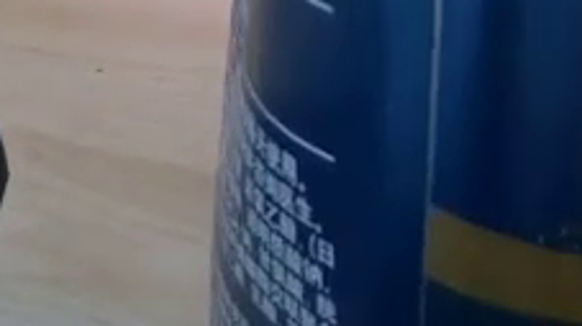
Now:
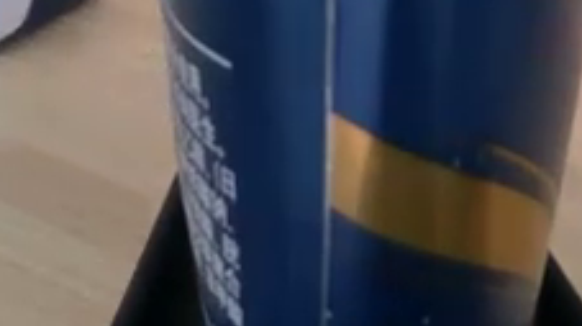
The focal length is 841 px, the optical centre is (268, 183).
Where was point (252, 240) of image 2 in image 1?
on the gripper
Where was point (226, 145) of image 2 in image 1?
on the gripper
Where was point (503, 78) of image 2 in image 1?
on the gripper
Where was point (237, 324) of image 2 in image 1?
on the gripper
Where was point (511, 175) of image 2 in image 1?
on the gripper
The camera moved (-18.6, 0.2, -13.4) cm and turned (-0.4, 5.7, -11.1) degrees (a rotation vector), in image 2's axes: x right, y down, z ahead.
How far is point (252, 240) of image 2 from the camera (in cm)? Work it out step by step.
Match in image 1: it moves with the camera, so can't triangulate
Depth by eye ≈ 6.0 cm
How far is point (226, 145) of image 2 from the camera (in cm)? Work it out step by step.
Match in image 1: it moves with the camera, so can't triangulate
Depth by eye ≈ 5.8 cm
